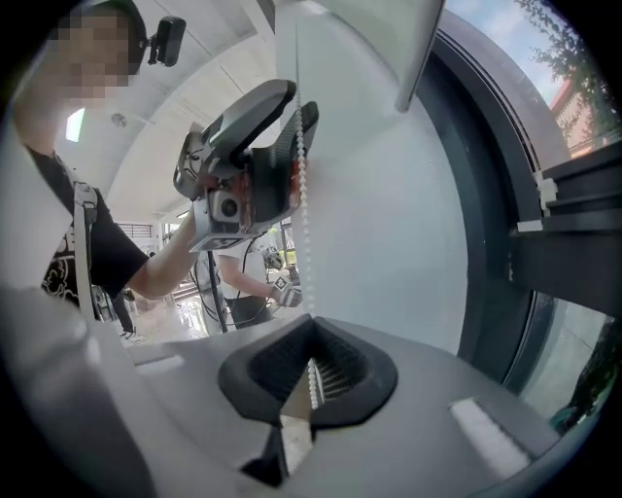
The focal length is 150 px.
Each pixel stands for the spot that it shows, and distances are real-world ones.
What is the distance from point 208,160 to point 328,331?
169 mm

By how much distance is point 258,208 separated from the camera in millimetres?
151

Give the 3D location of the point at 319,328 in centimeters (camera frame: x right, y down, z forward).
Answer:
(0.5, 5.4, 8.8)

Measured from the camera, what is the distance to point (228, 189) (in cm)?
13.9

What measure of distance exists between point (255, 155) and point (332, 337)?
19.0cm

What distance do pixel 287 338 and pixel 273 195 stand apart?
5.21 inches

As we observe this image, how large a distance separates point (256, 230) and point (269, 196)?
0.04 m

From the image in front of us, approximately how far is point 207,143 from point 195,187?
0.04 meters

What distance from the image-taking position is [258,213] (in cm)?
15.1

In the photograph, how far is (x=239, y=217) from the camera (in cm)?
14.3

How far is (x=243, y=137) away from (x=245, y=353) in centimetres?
14.7

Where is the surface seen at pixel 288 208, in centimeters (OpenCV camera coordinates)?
(-2.4, -3.8, 14.5)

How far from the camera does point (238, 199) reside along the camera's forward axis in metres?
0.14

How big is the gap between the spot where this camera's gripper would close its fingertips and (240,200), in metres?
0.13

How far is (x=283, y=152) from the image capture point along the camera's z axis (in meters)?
0.13

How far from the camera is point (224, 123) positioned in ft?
0.28

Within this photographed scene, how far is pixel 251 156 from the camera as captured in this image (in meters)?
0.15

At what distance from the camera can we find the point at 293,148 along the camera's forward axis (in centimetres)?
12.5

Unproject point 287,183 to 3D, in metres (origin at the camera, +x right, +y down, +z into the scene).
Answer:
(-0.025, -0.062, 0.137)
